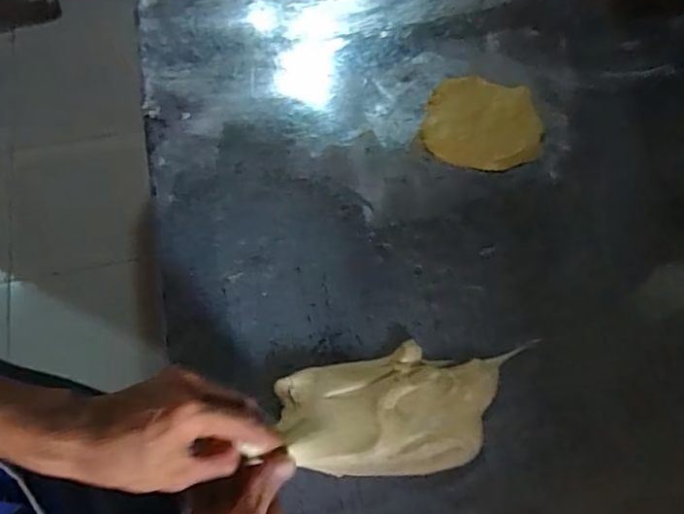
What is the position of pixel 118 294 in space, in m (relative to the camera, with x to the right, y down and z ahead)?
(-0.612, 0.104, 1.500)

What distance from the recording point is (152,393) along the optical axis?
0.354m

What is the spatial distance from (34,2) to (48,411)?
179.7 cm

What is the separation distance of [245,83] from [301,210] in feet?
0.540

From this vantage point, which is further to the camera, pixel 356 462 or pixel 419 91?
pixel 419 91

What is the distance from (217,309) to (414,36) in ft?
1.198

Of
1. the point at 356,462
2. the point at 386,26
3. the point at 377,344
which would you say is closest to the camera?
the point at 356,462

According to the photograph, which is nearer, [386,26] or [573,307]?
[573,307]

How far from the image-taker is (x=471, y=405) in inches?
17.65

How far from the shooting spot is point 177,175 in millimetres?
532

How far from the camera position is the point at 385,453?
0.436 metres

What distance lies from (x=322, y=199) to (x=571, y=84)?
313 mm

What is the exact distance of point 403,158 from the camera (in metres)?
0.541

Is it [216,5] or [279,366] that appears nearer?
[279,366]

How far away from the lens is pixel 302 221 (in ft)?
1.690

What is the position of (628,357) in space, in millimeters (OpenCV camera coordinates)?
(252, 88, 484)

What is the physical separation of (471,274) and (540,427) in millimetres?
142

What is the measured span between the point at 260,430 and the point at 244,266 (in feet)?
0.565

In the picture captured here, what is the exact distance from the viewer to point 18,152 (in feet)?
5.339

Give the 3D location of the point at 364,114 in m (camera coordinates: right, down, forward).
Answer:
(0.023, -0.146, 0.562)

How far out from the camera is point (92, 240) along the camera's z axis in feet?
5.773

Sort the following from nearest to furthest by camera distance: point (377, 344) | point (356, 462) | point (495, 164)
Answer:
point (356, 462) < point (377, 344) < point (495, 164)

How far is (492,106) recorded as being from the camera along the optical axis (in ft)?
1.847
